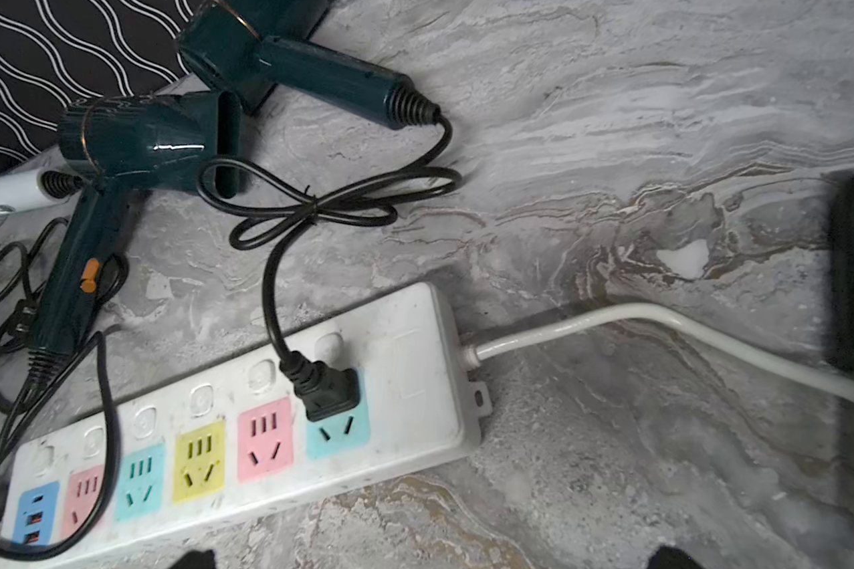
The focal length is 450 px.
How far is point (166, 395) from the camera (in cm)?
26.1
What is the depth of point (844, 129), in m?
0.204
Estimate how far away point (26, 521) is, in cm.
26.6
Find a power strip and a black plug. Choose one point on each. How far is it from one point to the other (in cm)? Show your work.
Power strip: at (227, 456), depth: about 23.1 cm
Black plug: at (325, 386), depth: about 19.8 cm
Offset in the image plane: about 7.0 cm
Depth offset = 23.1 - 19.8 = 3.3 cm
Total distance = sqrt(offset in the image plane^2 + depth offset^2) = sqrt(7.0^2 + 3.3^2) = 7.7 cm
